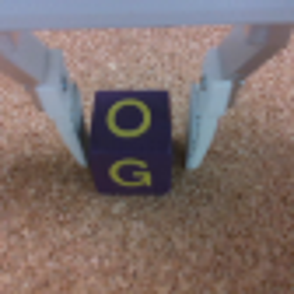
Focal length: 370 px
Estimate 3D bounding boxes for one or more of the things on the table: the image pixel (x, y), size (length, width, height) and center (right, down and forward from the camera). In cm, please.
1. purple letter block: [131, 131], [3.6, 3.4, 3.4], [-0.6, -0.1, 17.1] cm

